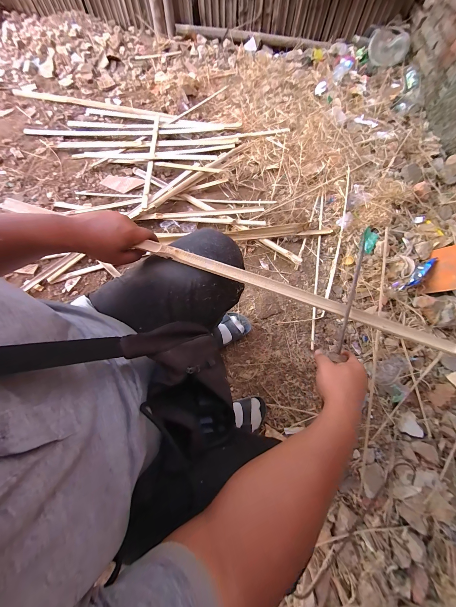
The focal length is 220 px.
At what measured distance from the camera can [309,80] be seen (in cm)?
125.2

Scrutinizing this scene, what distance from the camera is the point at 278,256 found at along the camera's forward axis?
904 millimetres

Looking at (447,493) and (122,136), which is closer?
(447,493)

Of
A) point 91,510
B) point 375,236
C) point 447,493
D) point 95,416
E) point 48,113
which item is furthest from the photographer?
point 48,113

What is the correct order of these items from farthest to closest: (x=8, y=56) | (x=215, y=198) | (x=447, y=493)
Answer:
1. (x=8, y=56)
2. (x=215, y=198)
3. (x=447, y=493)

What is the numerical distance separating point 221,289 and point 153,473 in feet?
0.995

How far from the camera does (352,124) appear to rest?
43.15 inches

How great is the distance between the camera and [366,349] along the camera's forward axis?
79.2cm

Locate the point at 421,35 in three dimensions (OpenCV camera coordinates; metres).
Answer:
(1.143, -1.582, 1.203)

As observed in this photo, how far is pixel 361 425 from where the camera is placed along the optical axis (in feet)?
2.305

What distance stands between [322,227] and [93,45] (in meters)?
1.725

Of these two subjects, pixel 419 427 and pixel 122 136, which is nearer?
pixel 419 427

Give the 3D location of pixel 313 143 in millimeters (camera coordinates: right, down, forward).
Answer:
(418, -768, 1018)

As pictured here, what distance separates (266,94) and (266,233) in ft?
3.101

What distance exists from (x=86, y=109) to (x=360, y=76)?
5.154 feet

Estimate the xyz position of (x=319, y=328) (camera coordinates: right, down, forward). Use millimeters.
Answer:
(355, 92, 823)

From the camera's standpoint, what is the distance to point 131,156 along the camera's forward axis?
1050 millimetres

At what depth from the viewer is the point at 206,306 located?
0.440 meters

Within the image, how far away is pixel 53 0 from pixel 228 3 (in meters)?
1.102

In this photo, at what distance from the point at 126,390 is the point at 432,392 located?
37.87 inches

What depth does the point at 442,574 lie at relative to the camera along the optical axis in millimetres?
597

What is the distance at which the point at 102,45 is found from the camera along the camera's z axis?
4.263 feet

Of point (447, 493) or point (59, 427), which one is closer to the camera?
point (59, 427)
